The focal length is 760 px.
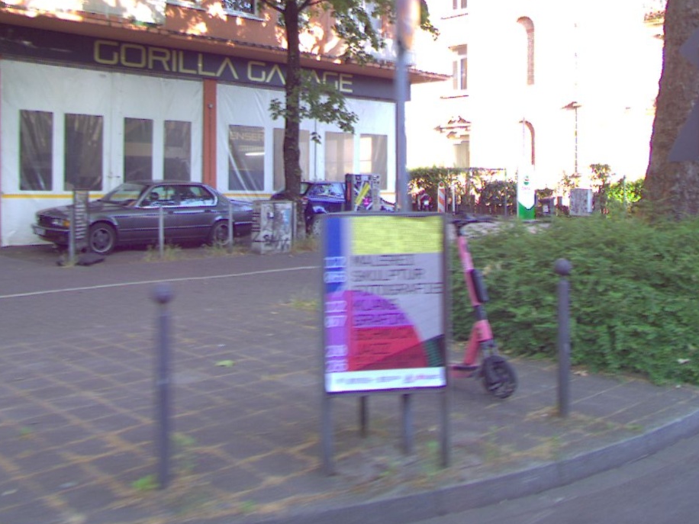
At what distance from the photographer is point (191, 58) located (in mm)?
18073

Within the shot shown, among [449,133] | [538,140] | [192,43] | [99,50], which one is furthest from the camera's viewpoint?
[449,133]

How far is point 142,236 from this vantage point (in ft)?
49.1

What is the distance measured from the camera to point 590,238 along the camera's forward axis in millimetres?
7730

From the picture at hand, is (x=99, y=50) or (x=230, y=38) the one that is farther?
(x=230, y=38)

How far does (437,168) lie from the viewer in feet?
106

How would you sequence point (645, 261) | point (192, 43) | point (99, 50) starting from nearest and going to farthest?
point (645, 261)
point (99, 50)
point (192, 43)

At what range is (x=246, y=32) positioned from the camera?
19068 mm

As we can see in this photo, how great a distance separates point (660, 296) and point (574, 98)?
2707 cm

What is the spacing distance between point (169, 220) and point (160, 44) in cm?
468

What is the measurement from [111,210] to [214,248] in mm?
2109

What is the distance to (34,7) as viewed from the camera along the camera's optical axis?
14.3m

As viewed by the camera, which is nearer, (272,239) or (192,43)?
(272,239)

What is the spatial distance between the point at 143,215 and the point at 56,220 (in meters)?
1.65

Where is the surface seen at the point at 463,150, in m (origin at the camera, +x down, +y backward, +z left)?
(-5.26, -37.25, -5.57)

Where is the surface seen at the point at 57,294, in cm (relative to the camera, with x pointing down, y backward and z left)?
(39, -944, 369)

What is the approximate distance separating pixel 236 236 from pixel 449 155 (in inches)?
801

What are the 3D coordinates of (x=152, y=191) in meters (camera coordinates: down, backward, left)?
(-1.36, -15.06, 4.01)

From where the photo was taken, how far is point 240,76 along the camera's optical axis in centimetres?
1924

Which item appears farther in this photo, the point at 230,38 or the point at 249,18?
the point at 249,18

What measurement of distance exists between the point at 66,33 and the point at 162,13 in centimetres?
215

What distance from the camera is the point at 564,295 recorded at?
670cm

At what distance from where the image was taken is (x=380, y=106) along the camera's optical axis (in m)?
23.1
